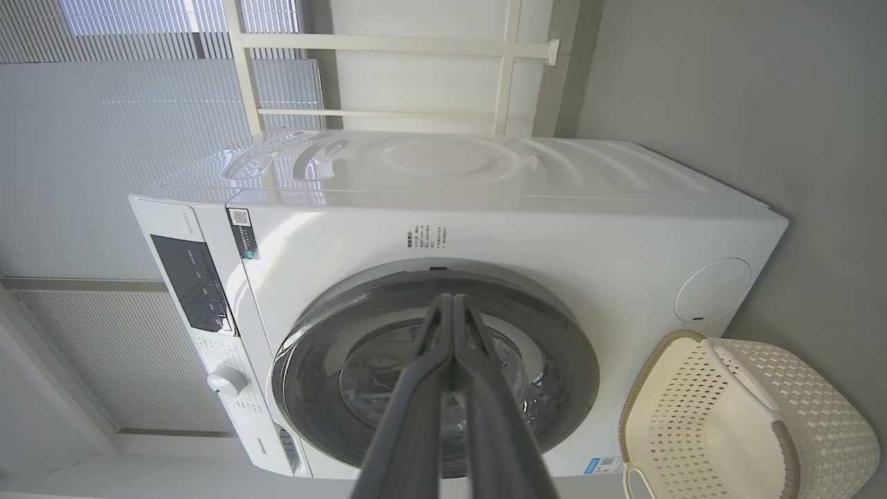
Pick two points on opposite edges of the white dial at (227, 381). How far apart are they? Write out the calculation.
Physical size ≈ 5.2 cm
Edge pixels: (214, 368), (239, 393)
Size in pixels = √((239 - 214)² + (393 - 368)²) = 35 px
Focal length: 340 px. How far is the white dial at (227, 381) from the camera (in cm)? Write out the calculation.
Distance from the camera = focal length · physical size / size in pixels = 340 · 5.2 / 35 = 50.5 cm
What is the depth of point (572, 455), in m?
0.64
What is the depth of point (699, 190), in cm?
45.6
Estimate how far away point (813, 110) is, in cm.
37.6
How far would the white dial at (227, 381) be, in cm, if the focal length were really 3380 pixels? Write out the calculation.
Distance from the camera = focal length · physical size / size in pixels = 3380 · 5.2 / 35 = 502.2 cm
